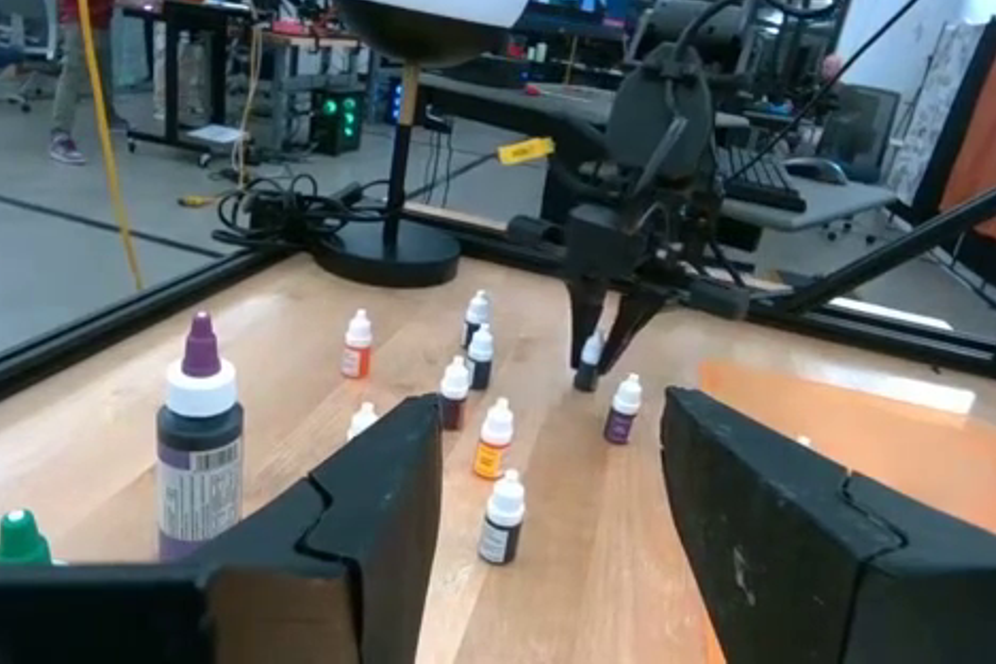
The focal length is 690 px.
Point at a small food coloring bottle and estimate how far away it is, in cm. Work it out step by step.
Location: (499, 428)
Edge pixels: (486, 478), (504, 399)
Size in the image = √((504 − 486)² + (478 − 399)²) = 81 px
Physical size ≈ 4.7 cm
Depth = focal length × physical size / size in the image = 690 × 4.7 / 81 = 40.0 cm
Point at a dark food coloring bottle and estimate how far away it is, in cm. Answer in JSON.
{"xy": [484, 343], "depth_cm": 49.5}
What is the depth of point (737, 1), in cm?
43.7
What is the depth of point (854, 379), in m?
0.627
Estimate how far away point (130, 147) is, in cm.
462.3
